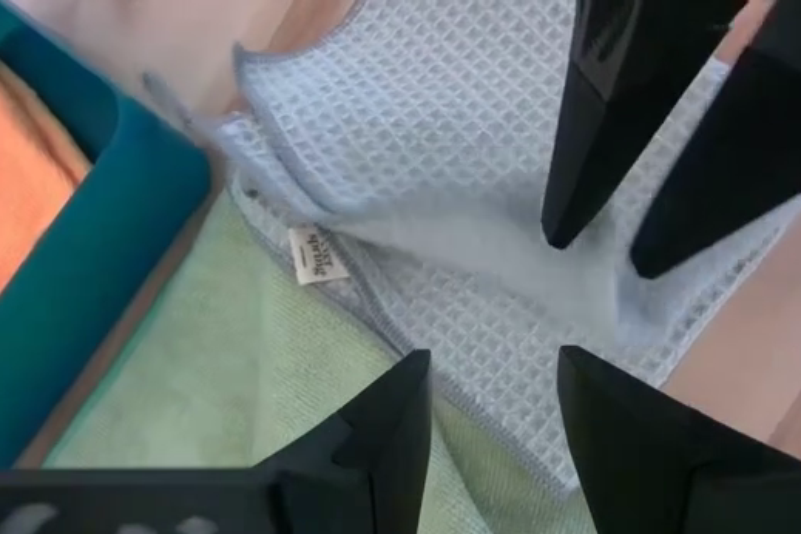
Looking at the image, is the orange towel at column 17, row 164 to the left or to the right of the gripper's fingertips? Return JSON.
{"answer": "left"}

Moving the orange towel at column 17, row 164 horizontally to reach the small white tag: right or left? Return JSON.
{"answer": "right"}

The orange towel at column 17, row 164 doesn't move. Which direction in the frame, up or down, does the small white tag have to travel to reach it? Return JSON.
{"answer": "up"}

